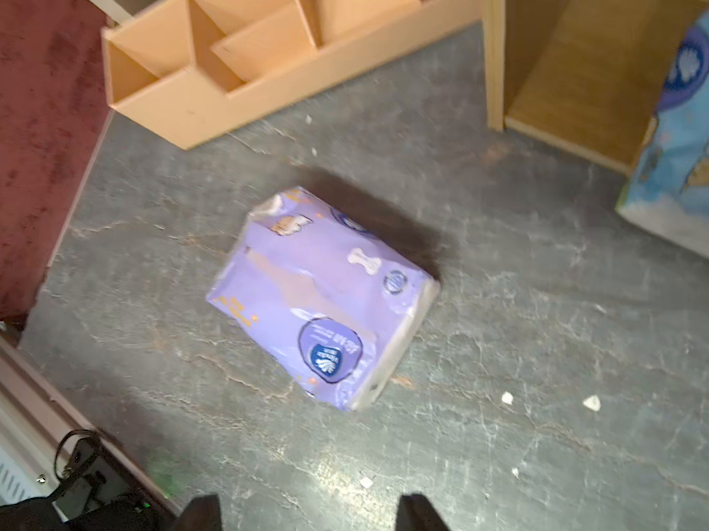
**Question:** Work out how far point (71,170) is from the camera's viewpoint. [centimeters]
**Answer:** The camera is 51 cm from point (71,170).

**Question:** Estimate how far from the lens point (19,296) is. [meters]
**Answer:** 0.51 m, roughly.

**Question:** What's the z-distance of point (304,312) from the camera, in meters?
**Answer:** Depth: 0.29 m.

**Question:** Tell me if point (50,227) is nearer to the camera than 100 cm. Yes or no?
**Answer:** yes

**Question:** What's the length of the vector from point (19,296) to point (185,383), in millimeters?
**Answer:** Around 306 mm, point to point.

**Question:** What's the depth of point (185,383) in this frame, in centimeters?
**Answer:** 38 cm, roughly.

